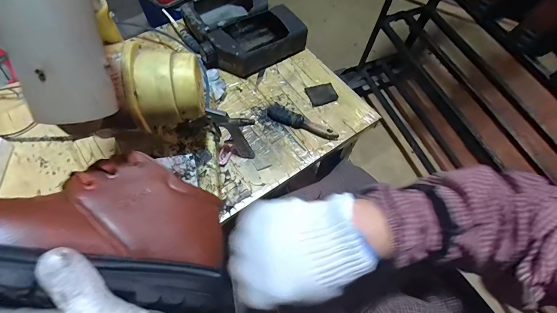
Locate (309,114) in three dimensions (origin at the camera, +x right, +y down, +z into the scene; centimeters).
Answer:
(6.5, -8.7, 59.2)

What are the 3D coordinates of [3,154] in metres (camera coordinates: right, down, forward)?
(-0.498, -0.003, 0.515)

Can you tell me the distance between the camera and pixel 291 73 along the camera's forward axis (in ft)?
2.108

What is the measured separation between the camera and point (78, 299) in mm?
203

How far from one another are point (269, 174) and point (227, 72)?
263mm

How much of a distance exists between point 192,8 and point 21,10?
490 mm

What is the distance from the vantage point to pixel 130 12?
1283 mm

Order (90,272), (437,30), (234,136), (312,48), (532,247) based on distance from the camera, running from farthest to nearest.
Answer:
1. (312,48)
2. (437,30)
3. (234,136)
4. (532,247)
5. (90,272)

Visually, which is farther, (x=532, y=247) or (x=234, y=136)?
(x=234, y=136)

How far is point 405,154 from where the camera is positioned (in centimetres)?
116.2

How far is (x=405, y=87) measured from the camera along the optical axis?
4.307 feet

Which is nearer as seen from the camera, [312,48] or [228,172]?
[228,172]

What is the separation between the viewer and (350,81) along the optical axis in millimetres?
1185

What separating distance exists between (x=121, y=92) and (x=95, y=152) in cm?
24.9

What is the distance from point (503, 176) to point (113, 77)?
436mm

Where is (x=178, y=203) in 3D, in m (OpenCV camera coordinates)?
(-0.107, 0.051, 0.305)

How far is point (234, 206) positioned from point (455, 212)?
33.2 cm

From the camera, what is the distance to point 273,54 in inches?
24.40

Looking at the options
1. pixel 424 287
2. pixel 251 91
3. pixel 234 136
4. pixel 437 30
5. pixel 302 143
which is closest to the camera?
pixel 424 287

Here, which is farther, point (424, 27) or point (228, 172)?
point (424, 27)

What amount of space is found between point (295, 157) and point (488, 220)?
0.331 m

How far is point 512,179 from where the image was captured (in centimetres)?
27.8

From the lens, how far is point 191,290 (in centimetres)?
27.1
